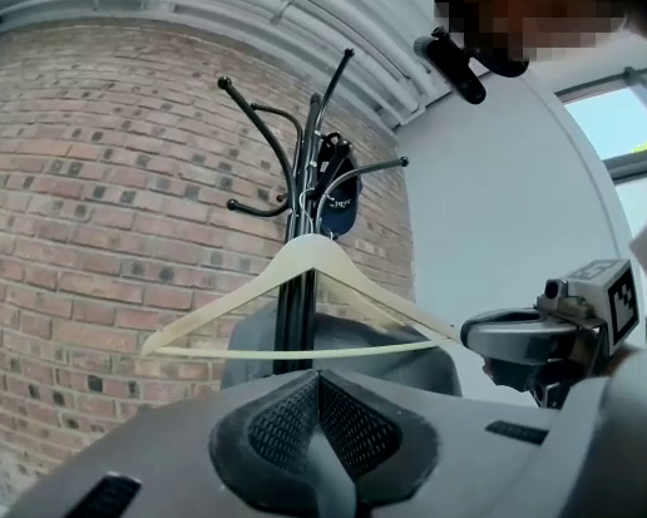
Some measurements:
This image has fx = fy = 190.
Input: Tell me the distance between the camera and point <278, 123>.
Output: 27.7 inches, roughly.
Input: Find the coat rack and give the pixel. Write "skip" for anything that's not in the picture.
Output: <312, 144>
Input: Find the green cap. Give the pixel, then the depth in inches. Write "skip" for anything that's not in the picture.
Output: skip
Input: Point to the cap. Write "skip" for anything that's not in the picture.
Output: <337, 206>
